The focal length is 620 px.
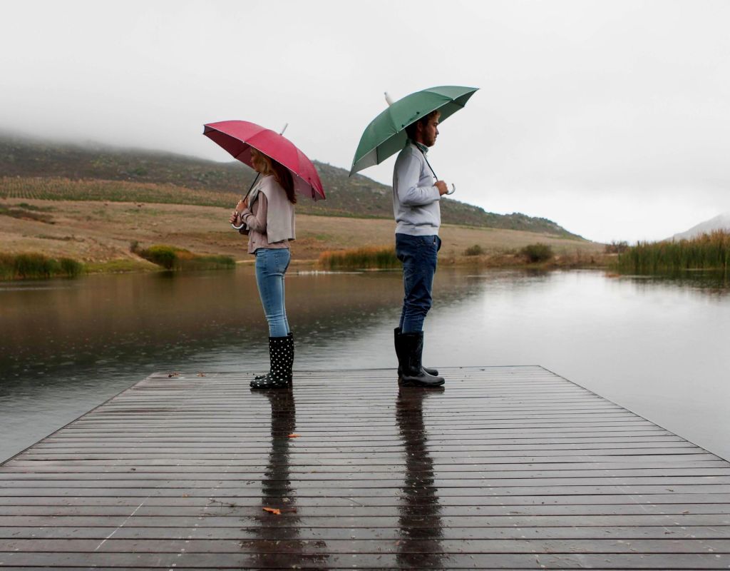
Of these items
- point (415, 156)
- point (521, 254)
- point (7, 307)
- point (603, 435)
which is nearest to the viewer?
point (603, 435)

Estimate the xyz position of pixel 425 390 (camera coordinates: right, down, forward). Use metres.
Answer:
(0.41, 0.71, 4.20)

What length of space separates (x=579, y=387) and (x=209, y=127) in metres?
3.08

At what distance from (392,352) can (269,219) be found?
4.71 meters

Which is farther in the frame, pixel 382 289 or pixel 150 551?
pixel 382 289

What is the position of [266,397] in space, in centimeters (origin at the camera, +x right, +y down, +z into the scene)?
(-65, 74, 411)

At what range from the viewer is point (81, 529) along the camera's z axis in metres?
2.16

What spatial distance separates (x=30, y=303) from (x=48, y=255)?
1363 cm

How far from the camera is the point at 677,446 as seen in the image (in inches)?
116

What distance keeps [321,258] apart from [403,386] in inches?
1069

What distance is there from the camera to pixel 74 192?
239 ft

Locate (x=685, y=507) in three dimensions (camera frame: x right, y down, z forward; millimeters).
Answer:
(1175, 812, 2271)

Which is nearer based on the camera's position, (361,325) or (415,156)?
(415,156)

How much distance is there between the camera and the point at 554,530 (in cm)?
211

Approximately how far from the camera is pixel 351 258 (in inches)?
1185

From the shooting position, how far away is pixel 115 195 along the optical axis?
238 ft

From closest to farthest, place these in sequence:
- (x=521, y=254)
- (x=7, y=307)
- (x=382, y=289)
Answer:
(x=7, y=307)
(x=382, y=289)
(x=521, y=254)

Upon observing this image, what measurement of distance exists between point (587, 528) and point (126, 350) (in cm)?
738

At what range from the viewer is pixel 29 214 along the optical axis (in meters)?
47.3

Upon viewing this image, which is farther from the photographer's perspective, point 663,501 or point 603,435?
point 603,435

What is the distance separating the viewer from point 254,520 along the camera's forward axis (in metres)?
2.21

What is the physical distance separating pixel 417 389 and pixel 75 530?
2497 mm

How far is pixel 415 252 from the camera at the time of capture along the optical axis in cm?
394
